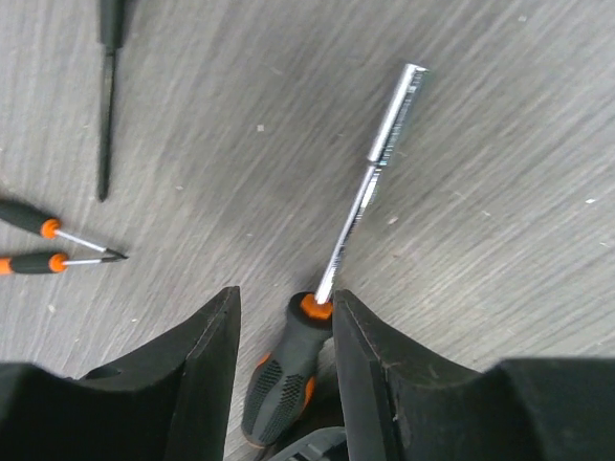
[request] Which horizontal direction in the frame leads the long screwdriver at <282, 382> to the black screwdriver at <114, 21>?
[reply] left
[request] From the black screwdriver at <114, 21>, which vertical direction in the image leads to the long screwdriver at <282, 382>? Say up or down.
[reply] down
